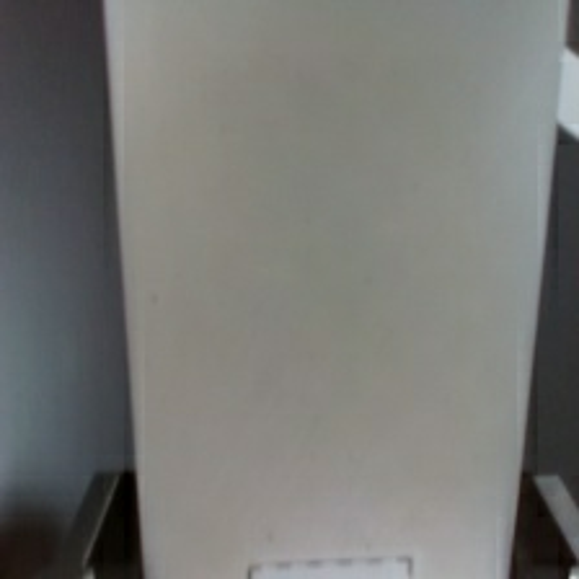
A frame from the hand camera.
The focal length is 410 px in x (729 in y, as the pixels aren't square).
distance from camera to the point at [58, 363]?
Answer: About 13.7 cm.
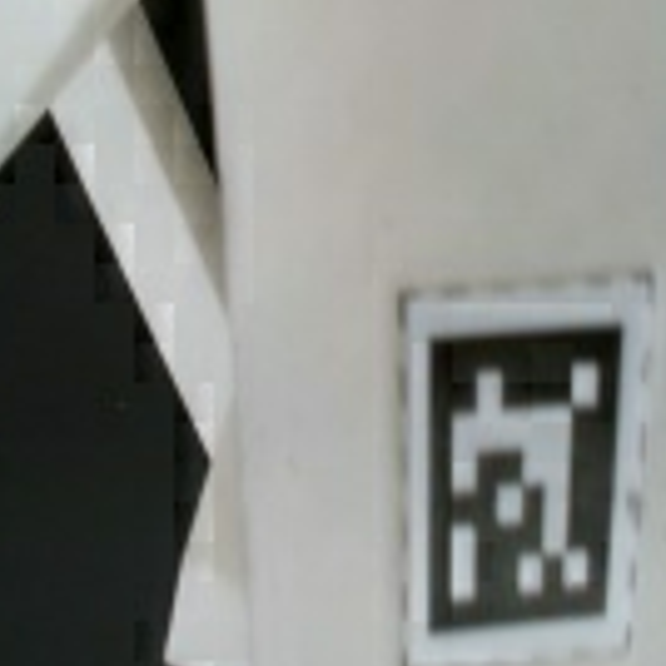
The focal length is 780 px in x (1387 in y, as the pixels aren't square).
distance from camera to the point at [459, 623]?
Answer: About 8.3 cm.
